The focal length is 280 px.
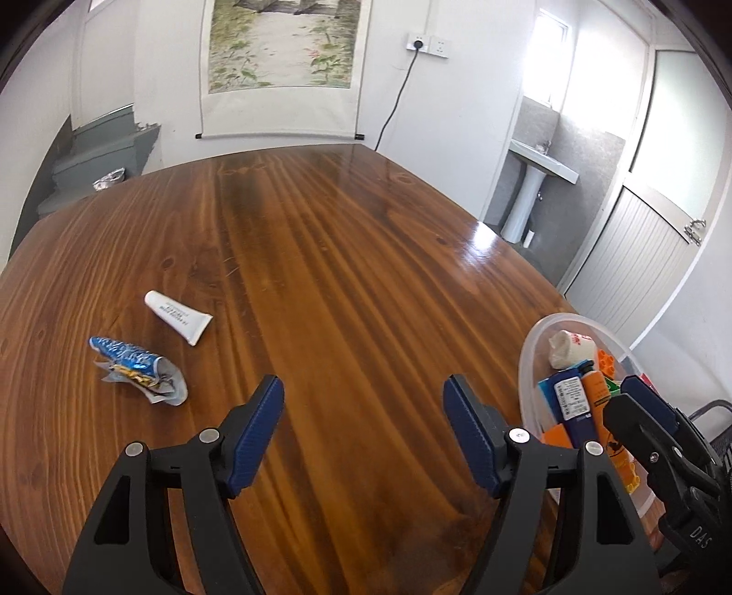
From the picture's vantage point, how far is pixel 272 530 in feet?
0.40

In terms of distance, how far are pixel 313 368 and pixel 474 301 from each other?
0.590 ft

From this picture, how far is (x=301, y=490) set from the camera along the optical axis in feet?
0.47

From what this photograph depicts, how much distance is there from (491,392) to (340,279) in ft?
0.58

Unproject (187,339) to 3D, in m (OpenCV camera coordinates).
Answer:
(-0.142, 0.028, 0.198)

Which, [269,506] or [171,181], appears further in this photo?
[171,181]

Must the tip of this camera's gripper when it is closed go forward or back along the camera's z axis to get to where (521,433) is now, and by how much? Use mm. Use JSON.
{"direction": "back", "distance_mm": 59}

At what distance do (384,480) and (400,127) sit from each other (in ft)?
3.93

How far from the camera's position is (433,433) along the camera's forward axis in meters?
0.18

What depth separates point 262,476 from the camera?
14.4 centimetres

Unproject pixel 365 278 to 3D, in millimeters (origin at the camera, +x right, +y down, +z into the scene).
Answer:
(4, -28, 284)

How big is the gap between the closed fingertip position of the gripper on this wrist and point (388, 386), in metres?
0.08

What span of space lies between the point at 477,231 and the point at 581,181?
68.15 inches

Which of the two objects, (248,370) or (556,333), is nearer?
(248,370)

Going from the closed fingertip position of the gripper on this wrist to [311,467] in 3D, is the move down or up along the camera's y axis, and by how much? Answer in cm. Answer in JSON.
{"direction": "down", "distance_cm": 6.7}

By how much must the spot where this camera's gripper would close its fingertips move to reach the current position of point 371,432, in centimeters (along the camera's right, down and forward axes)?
(0.7, 5.0, 4.5)

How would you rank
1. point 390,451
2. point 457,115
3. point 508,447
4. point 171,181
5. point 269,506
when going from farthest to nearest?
point 457,115, point 171,181, point 390,451, point 269,506, point 508,447

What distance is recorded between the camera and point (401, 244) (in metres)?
0.34

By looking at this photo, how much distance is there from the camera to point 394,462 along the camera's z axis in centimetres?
16.3

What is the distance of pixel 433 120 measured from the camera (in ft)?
3.12

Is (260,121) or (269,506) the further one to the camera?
(260,121)

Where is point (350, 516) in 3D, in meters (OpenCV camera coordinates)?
(-0.007, 0.126, 0.134)

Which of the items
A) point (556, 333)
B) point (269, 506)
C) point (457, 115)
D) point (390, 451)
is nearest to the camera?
point (269, 506)

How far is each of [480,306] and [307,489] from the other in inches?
9.27

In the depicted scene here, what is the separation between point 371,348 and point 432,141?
1117mm

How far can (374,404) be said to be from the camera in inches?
7.50

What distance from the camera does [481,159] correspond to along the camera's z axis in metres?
1.05
